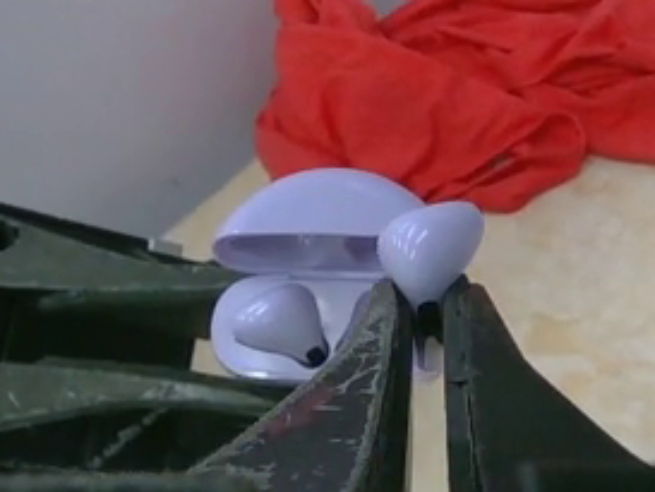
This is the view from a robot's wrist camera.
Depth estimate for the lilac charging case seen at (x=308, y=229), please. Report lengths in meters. About 0.18 m from the camera.
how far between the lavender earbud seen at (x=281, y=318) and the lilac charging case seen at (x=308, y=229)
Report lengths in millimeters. It's about 18 mm.
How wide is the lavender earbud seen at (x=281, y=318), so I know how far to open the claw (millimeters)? Somewhere near 16 mm.
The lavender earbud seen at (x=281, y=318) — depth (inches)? The depth is 7 in.
